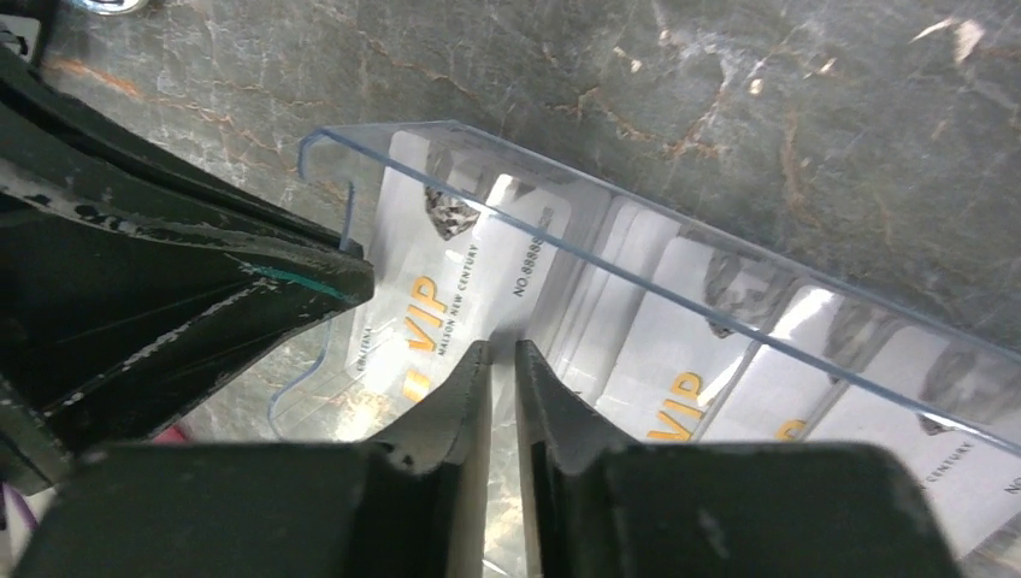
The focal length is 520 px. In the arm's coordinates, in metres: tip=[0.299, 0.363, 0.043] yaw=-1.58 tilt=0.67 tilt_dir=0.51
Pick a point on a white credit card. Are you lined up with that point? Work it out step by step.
White credit card: pixel (966, 472)
Going straight down, the gripper lands at: (505, 349)
Gap right in the picture: about 0.119 m
Gap up in the picture: about -0.024 m
Picture right, in the arm's axes = (cos(yaw), sin(yaw)) = (cos(-1.58), sin(-1.58)) = (-0.009, -1.000)
Picture up, in the arm's axes = (-sin(yaw), cos(yaw)) = (1.000, -0.009)
Move = gap right * picture right + gap up * picture up = 0.119 * (-0.009, -1.000) + (-0.024) * (1.000, -0.009) = (-0.025, -0.119) m
Goal = tip + move = (0.299, 0.363) + (-0.025, -0.119) = (0.274, 0.244) m
Distance to move = sqrt((-0.025)^2 + (-0.119)^2) = 0.122 m
Lined up (within 0.02 m)? 0.122 >= 0.02, so no
